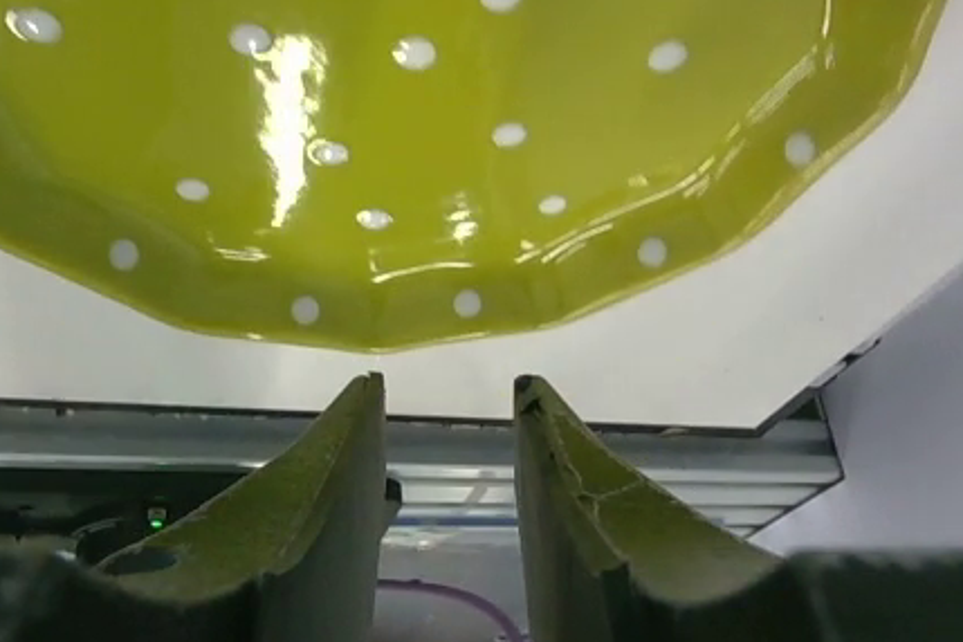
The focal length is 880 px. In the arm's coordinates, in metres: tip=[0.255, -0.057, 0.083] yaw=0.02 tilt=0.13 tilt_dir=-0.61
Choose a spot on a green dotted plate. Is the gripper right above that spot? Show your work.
Green dotted plate: at (358, 48)
Where the gripper would land: (417, 123)
Error right in the picture ≈ -0.011 m
Error up in the picture ≈ 0.020 m
Picture right, in the arm's axes = (cos(yaw), sin(yaw)) = (cos(0.02), sin(0.02)) = (1.000, 0.020)
Picture up, in the arm's axes = (-sin(yaw), cos(yaw)) = (-0.020, 1.000)
Move = error right * picture right + error up * picture up = -0.011 * (1.000, 0.020) + 0.020 * (-0.020, 1.000) = (-0.011, 0.020) m
Goal = tip + move = (0.255, -0.057) + (-0.011, 0.020) = (0.244, -0.037) m
Distance to move = sqrt((-0.011)^2 + 0.020^2) = 0.023 m
Lined up (within 0.02 m)? 0.023 >= 0.02, so no
